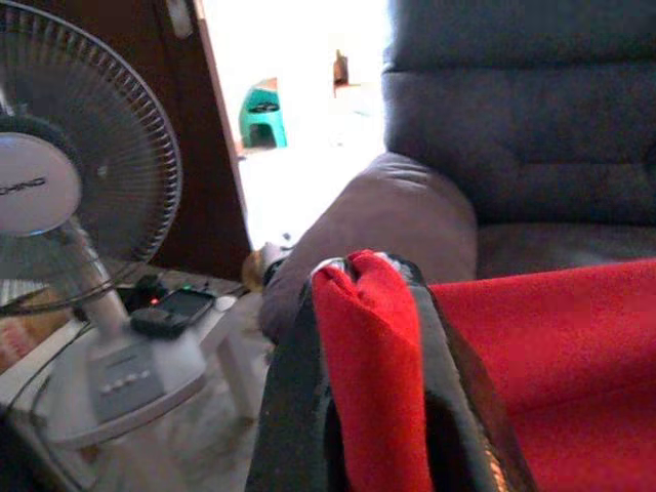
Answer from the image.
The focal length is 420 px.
Operator: The point at column 113, row 408 and the point at column 493, row 192: which one is nearer to the camera?
Robot: the point at column 113, row 408
Operator: Would you say the point at column 16, row 387 sits under 62 inches away from the camera? (yes/no)
Robot: yes
Operator: How far off is the point at column 554, row 347 from the point at column 162, row 15?
Robot: ~50.7 inches
Operator: What's the z-distance of the point at column 554, row 347 from the camera?
Robot: ~4.0 inches
Operator: Of the two, the point at column 162, row 15 and the point at column 70, row 445, which is closest to the camera?
Robot: the point at column 70, row 445
Operator: Find the distance between the point at column 456, row 190 and the camera.
Robot: ~34.7 inches
Operator: How far from the point at column 456, row 190 is the point at column 70, row 445?
Robot: ~32.0 inches
Operator: Next, the distance between the point at column 493, row 192 and the point at column 113, row 408.
Robot: ~32.0 inches
